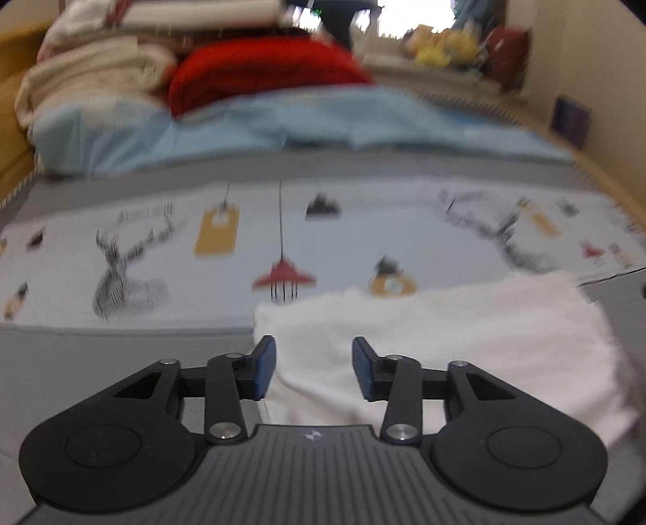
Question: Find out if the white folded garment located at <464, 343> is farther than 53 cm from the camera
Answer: no

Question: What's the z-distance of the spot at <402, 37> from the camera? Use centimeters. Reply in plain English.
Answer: About 146.0 cm from the camera.

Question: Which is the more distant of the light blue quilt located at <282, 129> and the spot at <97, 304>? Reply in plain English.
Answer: I think the light blue quilt located at <282, 129>.

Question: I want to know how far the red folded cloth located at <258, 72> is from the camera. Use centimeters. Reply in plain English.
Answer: I'd estimate 60.1 cm.

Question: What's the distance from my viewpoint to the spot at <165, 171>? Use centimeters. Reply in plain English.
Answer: I'd say 59.4 cm.

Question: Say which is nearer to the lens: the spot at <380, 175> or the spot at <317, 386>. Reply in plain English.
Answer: The spot at <317, 386> is in front.

